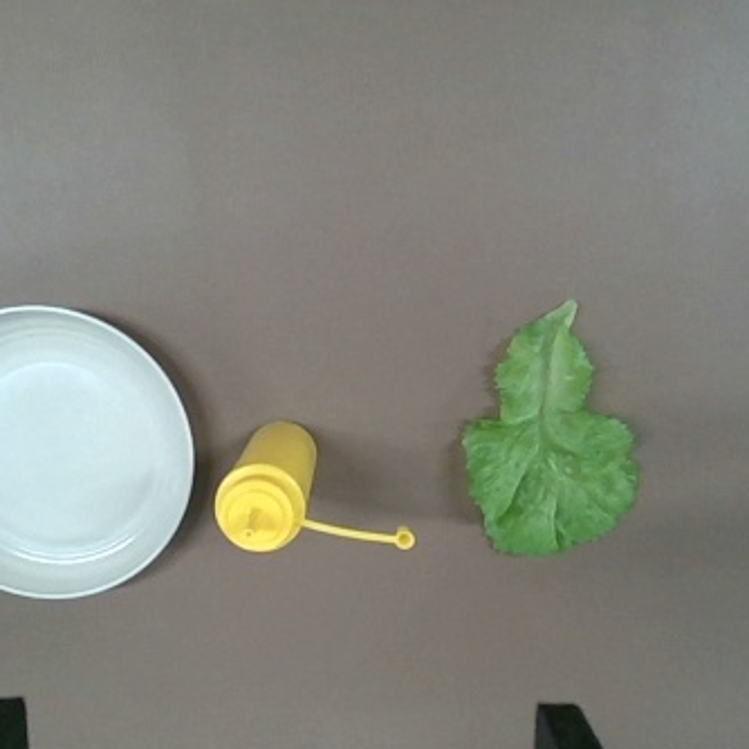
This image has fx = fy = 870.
**So, is the yellow squeeze bottle at [263, 494] more than 20mm away from the straight line the gripper's pointing along?**
yes

**hey, in this photo is the lettuce leaf at [552, 472] on the left or right side of the yellow squeeze bottle at [263, 494]?**
right

